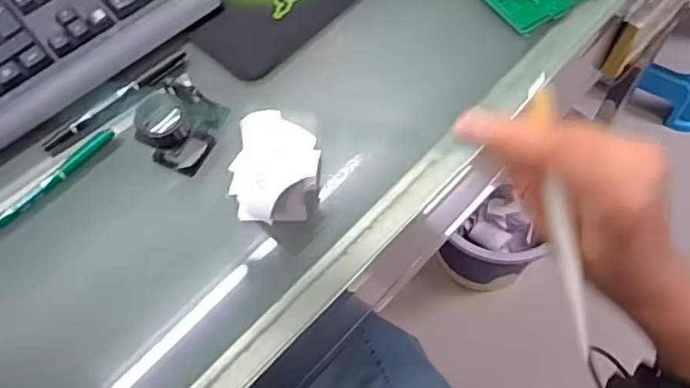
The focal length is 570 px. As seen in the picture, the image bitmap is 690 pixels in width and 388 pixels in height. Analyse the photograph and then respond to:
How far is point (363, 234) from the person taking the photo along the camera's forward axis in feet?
1.429

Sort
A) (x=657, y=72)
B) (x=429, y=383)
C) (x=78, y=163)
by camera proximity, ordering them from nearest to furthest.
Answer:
(x=78, y=163)
(x=429, y=383)
(x=657, y=72)

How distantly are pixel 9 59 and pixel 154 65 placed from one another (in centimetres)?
11.7

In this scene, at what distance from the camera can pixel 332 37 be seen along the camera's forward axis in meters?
0.515

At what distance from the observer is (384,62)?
0.506 metres

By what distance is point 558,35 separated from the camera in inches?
19.79

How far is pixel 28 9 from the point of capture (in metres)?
0.518

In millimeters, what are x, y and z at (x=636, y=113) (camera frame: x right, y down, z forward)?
(698, -192, 1332)

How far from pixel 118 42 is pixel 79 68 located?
0.129 ft

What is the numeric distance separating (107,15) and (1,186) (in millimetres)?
171

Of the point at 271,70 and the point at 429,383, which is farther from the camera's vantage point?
the point at 429,383

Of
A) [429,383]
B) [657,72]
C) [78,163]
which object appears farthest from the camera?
[657,72]

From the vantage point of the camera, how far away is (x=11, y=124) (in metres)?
0.484

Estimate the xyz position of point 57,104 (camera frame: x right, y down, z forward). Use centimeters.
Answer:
(-24.2, -7.5, 49.3)

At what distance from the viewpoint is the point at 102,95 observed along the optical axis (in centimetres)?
49.6

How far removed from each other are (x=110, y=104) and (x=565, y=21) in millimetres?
405

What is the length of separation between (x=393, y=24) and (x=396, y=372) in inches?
14.43

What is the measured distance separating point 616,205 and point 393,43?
30.5 centimetres

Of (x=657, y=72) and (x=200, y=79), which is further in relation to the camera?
(x=657, y=72)

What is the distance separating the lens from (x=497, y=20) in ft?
1.655

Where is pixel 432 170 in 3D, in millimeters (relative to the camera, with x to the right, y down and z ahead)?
(71, -19, 454)

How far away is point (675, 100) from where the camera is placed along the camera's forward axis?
1239 mm
